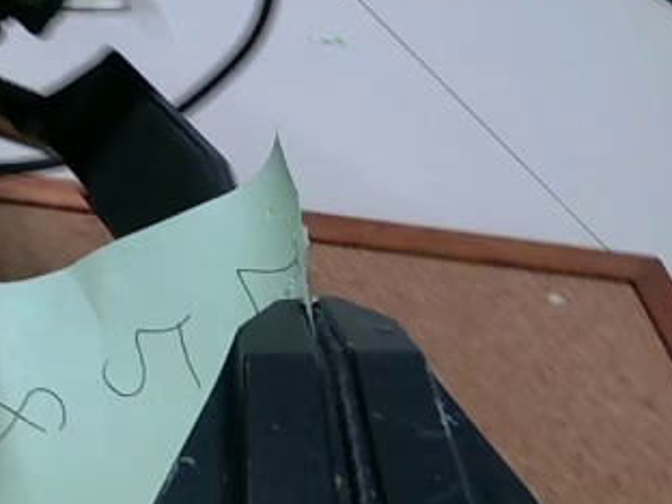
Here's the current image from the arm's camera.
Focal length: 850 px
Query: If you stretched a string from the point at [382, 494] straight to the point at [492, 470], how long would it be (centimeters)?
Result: Looks like 1.1 cm.
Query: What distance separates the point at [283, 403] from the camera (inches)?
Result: It's about 2.7 in away.
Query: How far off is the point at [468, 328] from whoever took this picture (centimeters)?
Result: Depth: 30.2 cm.
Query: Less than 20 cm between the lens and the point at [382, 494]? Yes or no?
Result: yes
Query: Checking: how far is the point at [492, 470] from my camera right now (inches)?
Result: It's about 2.7 in away.
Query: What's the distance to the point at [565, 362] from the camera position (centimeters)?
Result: The depth is 29.9 cm.
